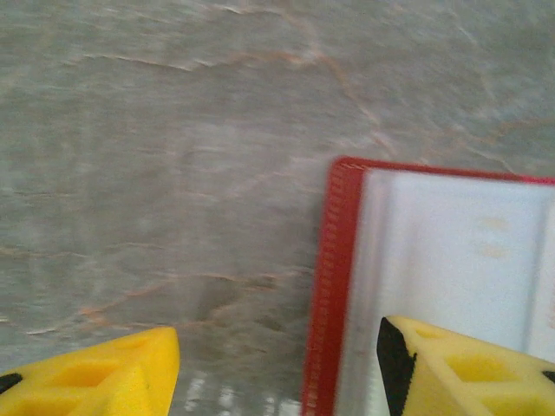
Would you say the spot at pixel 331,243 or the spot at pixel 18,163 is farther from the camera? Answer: The spot at pixel 18,163.
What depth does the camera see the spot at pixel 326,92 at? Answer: Approx. 11.8 cm.
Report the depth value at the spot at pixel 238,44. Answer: Approx. 12.4 cm.
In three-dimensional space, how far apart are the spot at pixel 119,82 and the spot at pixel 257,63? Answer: Approx. 5.4 cm.
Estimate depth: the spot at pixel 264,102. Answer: Approx. 12.1 cm.
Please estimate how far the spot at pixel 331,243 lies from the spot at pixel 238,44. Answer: Approx. 7.9 cm.
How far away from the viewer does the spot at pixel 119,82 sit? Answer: Approx. 13.0 cm.
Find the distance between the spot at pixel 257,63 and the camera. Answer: Approx. 12.2 cm.
